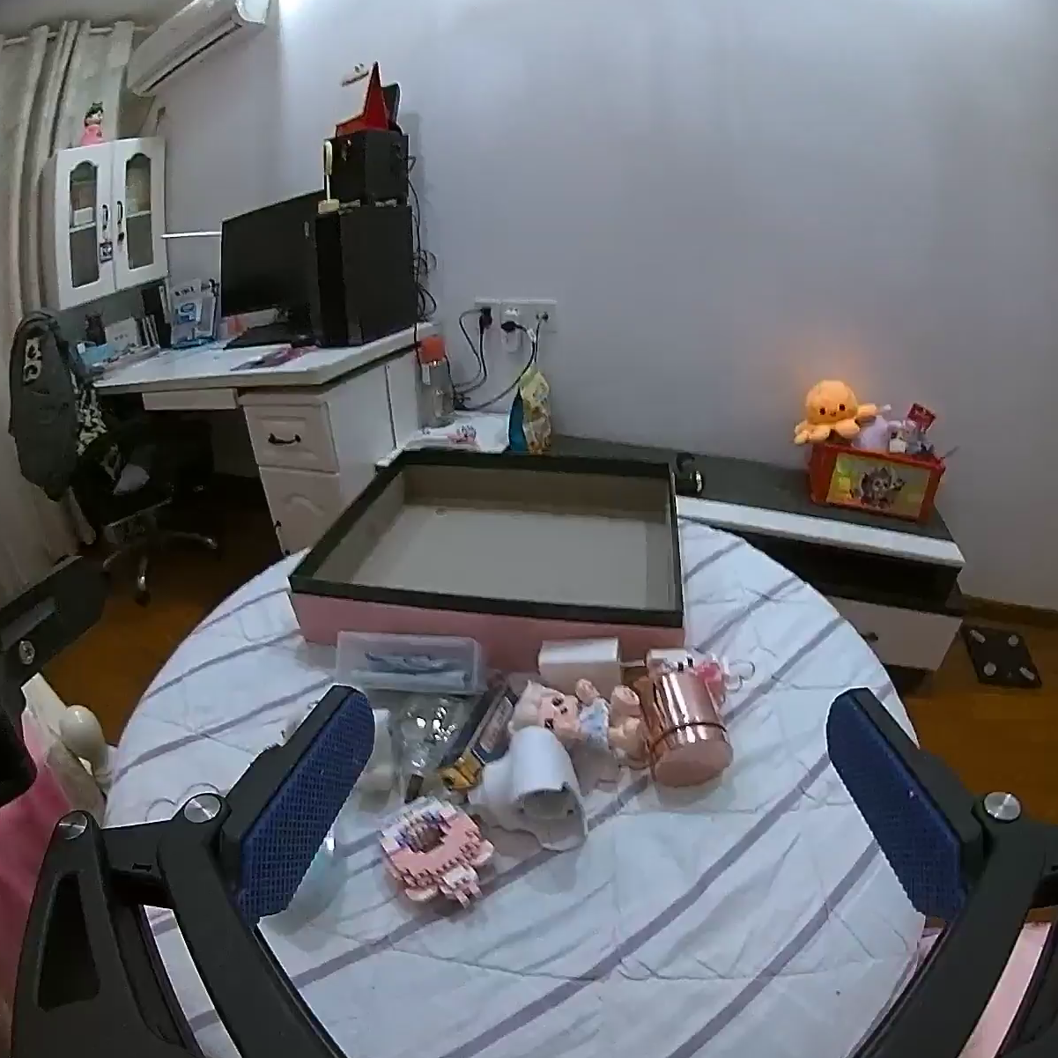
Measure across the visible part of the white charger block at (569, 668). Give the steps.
Physical span ≈ 5.2 cm
Edge pixels: (538, 671), (619, 665)
Span in pixels = sqrt((619 - 538)^2 + (671 - 665)^2) = 81 px
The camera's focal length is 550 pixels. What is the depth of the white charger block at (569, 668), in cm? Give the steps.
Distance from the camera = focal length * physical span / span in pixels = 550 * 5.2 / 81 = 35.3 cm
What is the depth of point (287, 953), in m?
0.18
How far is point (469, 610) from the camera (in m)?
0.35
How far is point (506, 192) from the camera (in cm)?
124.4
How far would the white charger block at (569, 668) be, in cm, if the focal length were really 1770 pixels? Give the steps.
Distance from the camera = focal length * physical span / span in pixels = 1770 * 5.2 / 81 = 113.6 cm
